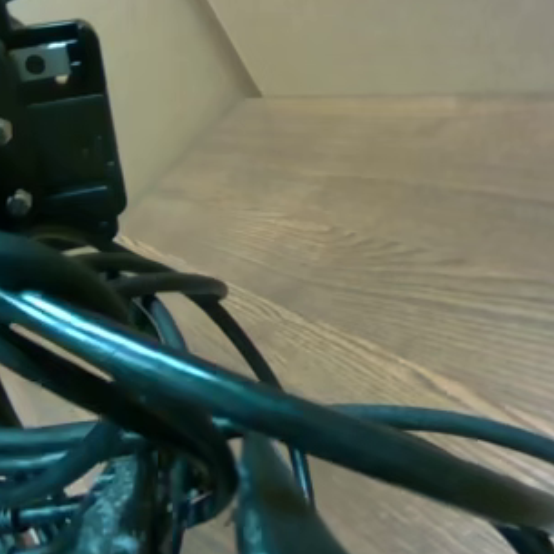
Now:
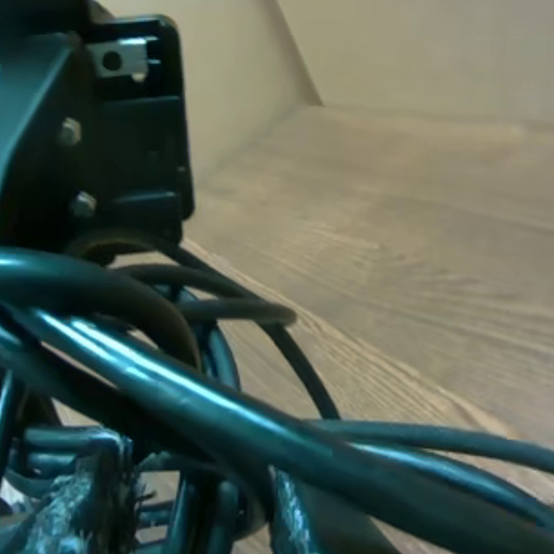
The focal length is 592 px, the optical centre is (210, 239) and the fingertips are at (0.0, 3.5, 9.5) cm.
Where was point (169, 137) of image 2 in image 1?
[97, 133]
